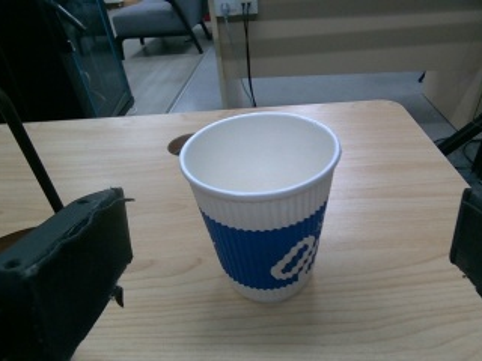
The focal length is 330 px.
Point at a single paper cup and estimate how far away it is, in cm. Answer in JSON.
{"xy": [261, 205], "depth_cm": 13.7}
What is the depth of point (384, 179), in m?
0.28
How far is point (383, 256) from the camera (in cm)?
21.7
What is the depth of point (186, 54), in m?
3.06
